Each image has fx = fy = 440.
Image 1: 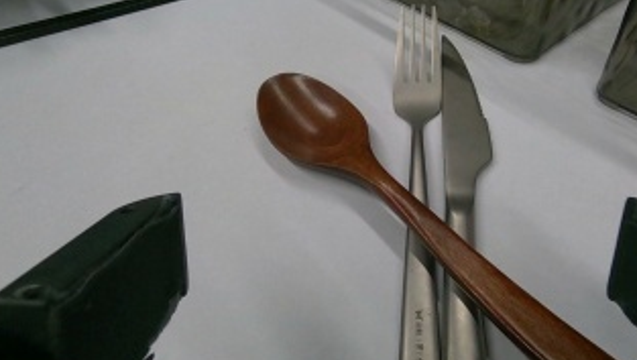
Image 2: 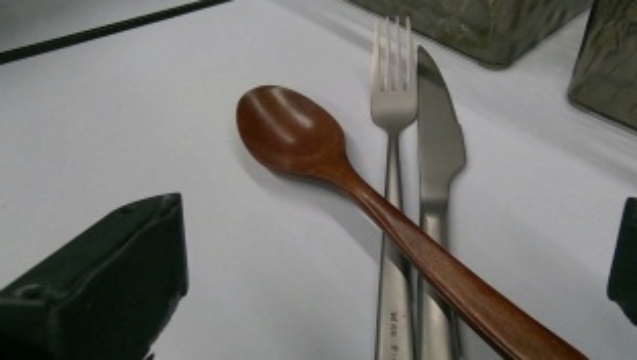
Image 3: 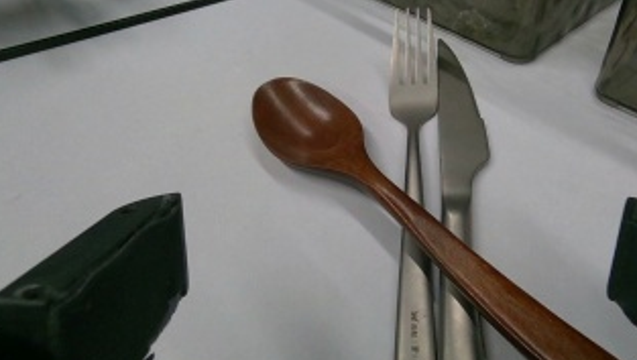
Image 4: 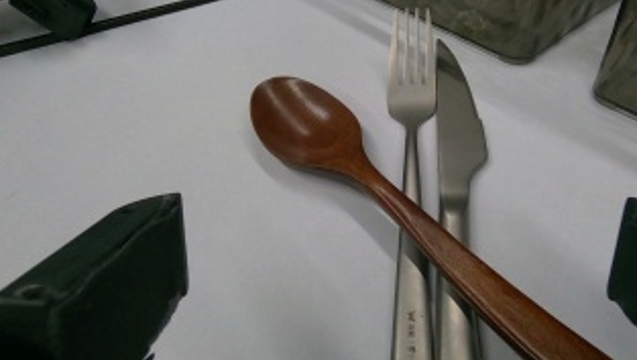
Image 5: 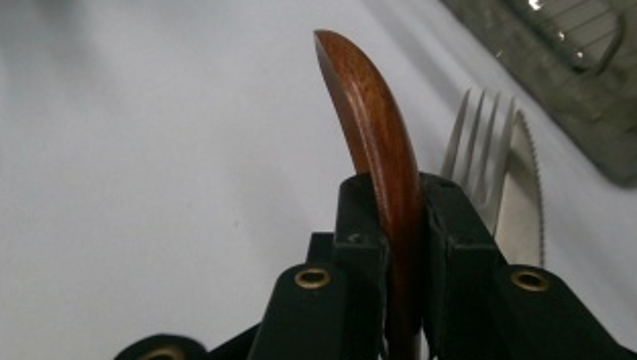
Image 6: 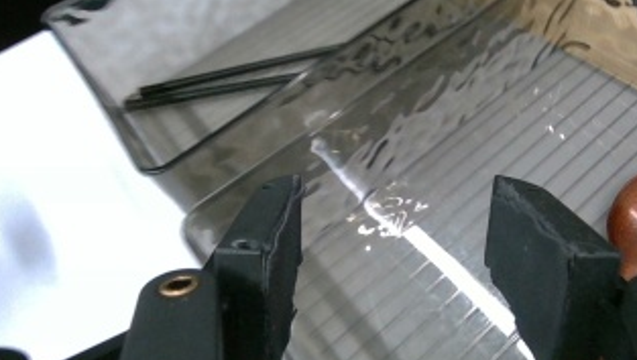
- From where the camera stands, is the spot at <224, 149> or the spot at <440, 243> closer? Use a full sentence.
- In the comparison between the spot at <224, 149> and the spot at <440, 243>, the closer to the camera is the spot at <224, 149>.
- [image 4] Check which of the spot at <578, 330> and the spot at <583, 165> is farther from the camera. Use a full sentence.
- Of the pair the spot at <578, 330> and the spot at <583, 165>, the one farther out is the spot at <583, 165>.
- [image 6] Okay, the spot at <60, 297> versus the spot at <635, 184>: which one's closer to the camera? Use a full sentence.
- Between the spot at <60, 297> and the spot at <635, 184>, the lens is nearest to the spot at <635, 184>.
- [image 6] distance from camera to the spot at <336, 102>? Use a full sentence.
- The spot at <336, 102> is at a depth of 0.214 meters.
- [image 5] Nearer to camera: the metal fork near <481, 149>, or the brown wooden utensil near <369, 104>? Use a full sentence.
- Comparing the metal fork near <481, 149> with the brown wooden utensil near <369, 104>, the nearer to the camera is the brown wooden utensil.
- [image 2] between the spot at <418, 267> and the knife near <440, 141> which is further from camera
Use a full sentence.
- Of the two, the spot at <418, 267> and the knife near <440, 141>, the farther is the knife near <440, 141>.
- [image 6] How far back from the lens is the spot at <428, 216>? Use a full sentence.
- The distance between the lens and the spot at <428, 216> is 0.230 meters.
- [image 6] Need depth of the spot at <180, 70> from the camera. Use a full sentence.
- The camera's distance to the spot at <180, 70> comes out to 0.334 meters.
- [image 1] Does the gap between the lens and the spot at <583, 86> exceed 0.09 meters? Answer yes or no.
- yes
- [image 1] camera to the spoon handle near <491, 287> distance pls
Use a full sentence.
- Measured from the camera, the spoon handle near <491, 287> is 0.132 meters away.
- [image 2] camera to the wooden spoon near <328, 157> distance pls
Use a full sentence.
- Looking through the camera, the wooden spoon near <328, 157> is about 0.185 meters away.
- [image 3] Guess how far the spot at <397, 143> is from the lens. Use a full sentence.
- Looking through the camera, the spot at <397, 143> is about 0.196 meters away.
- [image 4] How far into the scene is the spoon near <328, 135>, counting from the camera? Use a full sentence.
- The photo places the spoon near <328, 135> at a depth of 0.184 meters.
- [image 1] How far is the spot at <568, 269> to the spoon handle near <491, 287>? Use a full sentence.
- The distance from the spot at <568, 269> to the spoon handle near <491, 287> is 0.036 meters.
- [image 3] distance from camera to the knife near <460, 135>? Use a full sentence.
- The knife near <460, 135> has a depth from the camera of 0.188 meters.
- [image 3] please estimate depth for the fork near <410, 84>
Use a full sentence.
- The z-distance from the camera to the fork near <410, 84> is 0.220 meters.
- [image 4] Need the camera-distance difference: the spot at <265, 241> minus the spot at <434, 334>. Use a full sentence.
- From the camera, the spot at <265, 241> is more distant than the spot at <434, 334> by 0.038 meters.
